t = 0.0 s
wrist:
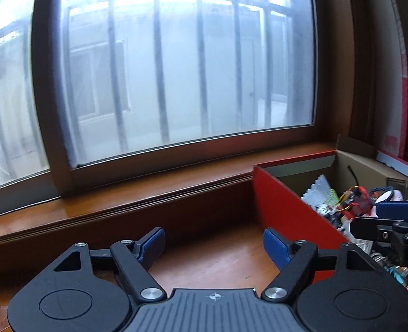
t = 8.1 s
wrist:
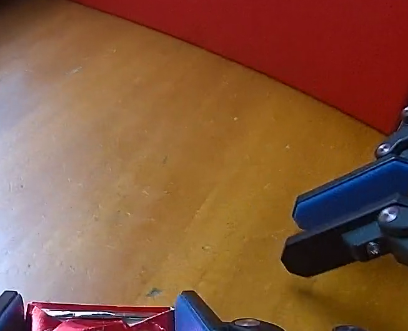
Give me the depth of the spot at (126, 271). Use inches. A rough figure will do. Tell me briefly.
I'd say 7 inches.
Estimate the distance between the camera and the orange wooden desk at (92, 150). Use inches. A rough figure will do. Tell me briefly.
That's 9 inches.
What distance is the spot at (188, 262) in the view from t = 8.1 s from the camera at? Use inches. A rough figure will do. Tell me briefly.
Roughly 7 inches from the viewpoint.
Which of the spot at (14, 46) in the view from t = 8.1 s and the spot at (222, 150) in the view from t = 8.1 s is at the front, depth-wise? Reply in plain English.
Should be the spot at (222, 150) in the view from t = 8.1 s.
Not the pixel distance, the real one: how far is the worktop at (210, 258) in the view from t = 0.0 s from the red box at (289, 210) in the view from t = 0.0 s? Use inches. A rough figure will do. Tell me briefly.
I get 6 inches.
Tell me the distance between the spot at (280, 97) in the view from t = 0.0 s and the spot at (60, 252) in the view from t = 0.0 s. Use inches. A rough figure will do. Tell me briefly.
Just about 24 inches.
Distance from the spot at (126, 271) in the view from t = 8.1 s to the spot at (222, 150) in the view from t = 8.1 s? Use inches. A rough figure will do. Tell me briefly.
The distance is about 3 inches.
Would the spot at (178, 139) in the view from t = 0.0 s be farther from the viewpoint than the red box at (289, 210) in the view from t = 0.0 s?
yes
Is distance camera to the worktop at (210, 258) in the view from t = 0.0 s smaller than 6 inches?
no
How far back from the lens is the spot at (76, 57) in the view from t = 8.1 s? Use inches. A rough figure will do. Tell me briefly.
Maybe 11 inches.
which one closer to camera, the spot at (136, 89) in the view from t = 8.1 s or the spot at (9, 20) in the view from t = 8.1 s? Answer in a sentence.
The nearer one is the spot at (136, 89) in the view from t = 8.1 s.
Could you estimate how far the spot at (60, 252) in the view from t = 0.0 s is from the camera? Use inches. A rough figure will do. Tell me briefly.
Depth: 11 inches.
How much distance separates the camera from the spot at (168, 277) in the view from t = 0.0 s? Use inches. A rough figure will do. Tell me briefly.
Estimated at 12 inches.
